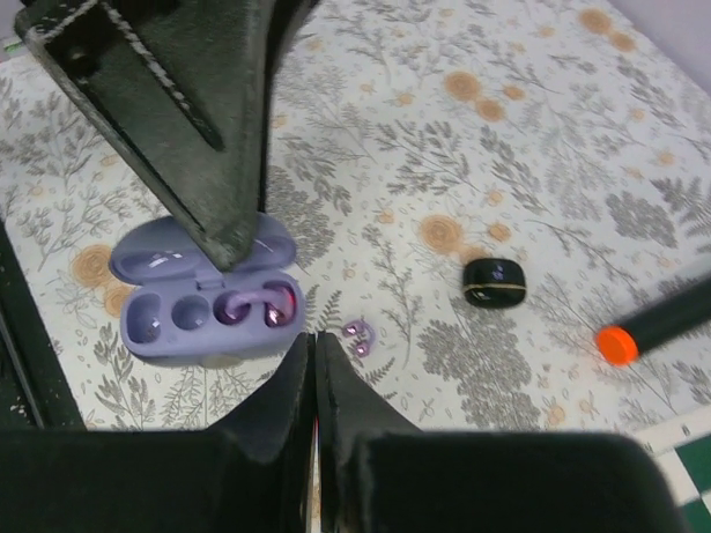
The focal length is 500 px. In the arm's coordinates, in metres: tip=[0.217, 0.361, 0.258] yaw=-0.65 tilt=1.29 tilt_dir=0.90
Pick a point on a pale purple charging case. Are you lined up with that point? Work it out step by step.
Pale purple charging case: at (172, 332)
Where the gripper would land, going straight down: (302, 442)
Gap right in the picture ≈ -0.048 m
Gap up in the picture ≈ 0.010 m
Picture right, in the arm's axes = (cos(yaw), sin(yaw)) = (cos(-0.65), sin(-0.65)) = (0.796, -0.605)
Picture up, in the arm's axes = (-sin(yaw), cos(yaw)) = (0.605, 0.796)
Move = gap right · picture right + gap up · picture up = -0.048 · (0.796, -0.605) + 0.010 · (0.605, 0.796) = (-0.032, 0.037) m
Target = tip + move = (0.217, 0.361) + (-0.032, 0.037) = (0.185, 0.398) m
Length of the move = √((-0.032)² + 0.037²) = 0.049 m
Lined up (within 0.02 m)? 0.049 ≥ 0.02, so no
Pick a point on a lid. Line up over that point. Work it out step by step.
Lid: at (156, 254)
Where the gripper would land, going straight down: (302, 442)
Gap right in the picture ≈ -0.053 m
Gap up in the picture ≈ 0.034 m
Picture right, in the arm's axes = (cos(yaw), sin(yaw)) = (cos(-0.65), sin(-0.65)) = (0.796, -0.605)
Picture up, in the arm's axes = (-sin(yaw), cos(yaw)) = (0.605, 0.796)
Move = gap right · picture right + gap up · picture up = -0.053 · (0.796, -0.605) + 0.034 · (0.605, 0.796) = (-0.022, 0.059) m
Target = tip + move = (0.217, 0.361) + (-0.022, 0.059) = (0.195, 0.420) m
Length of the move = √((-0.022)² + 0.059²) = 0.063 m
Lined up before the move (within 0.02 m)? 0.063 ≥ 0.02, so no
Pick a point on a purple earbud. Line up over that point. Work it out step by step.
Purple earbud: at (356, 326)
Where the gripper would land, going straight down: (302, 442)
Gap right in the picture ≈ 0.043 m
Gap up in the picture ≈ 0.089 m
Picture right, in the arm's axes = (cos(yaw), sin(yaw)) = (cos(-0.65), sin(-0.65)) = (0.796, -0.605)
Picture up, in the arm's axes = (-sin(yaw), cos(yaw)) = (0.605, 0.796)
Move = gap right · picture right + gap up · picture up = 0.043 · (0.796, -0.605) + 0.089 · (0.605, 0.796) = (0.088, 0.045) m
Target = tip + move = (0.217, 0.361) + (0.088, 0.045) = (0.305, 0.406) m
Length of the move = √(0.088² + 0.045²) = 0.099 m
Lined up before the move (within 0.02 m)? 0.099 ≥ 0.02, so no
